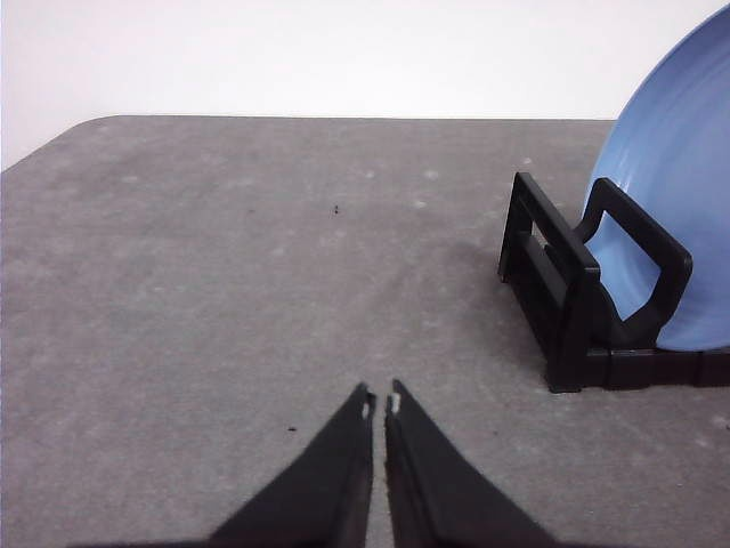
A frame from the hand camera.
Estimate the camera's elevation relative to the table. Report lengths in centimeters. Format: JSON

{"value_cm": 20.7}

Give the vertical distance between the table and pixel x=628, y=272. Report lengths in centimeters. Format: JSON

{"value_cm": 3.4}

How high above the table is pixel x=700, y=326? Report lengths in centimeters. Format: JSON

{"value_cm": 3.5}

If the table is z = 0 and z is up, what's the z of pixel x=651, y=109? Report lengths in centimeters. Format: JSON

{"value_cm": 10.8}

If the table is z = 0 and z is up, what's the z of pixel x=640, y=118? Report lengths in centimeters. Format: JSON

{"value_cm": 10.2}

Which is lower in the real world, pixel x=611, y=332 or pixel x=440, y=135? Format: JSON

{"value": "pixel x=440, y=135"}

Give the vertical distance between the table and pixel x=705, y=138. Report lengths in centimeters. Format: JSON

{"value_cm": 10.2}

